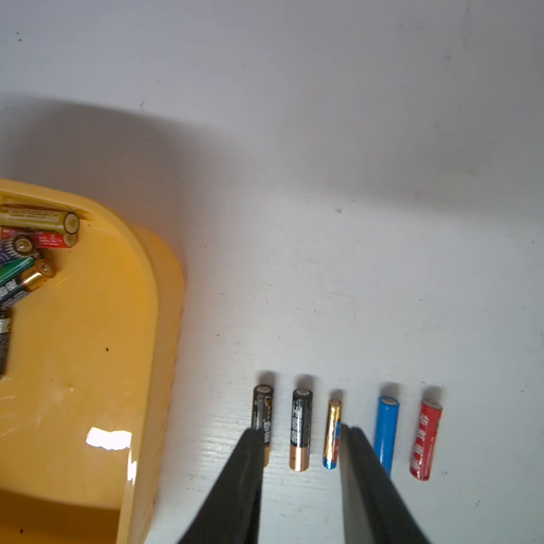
Query: Say how the jaws should travel, in their own frame, to arrive at the storage box at (x=159, y=301). Report lengths in metres. Return JSON. Use signs: + is left and down and forward.
Result: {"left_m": 0.067, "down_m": -0.009, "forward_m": 0.063}
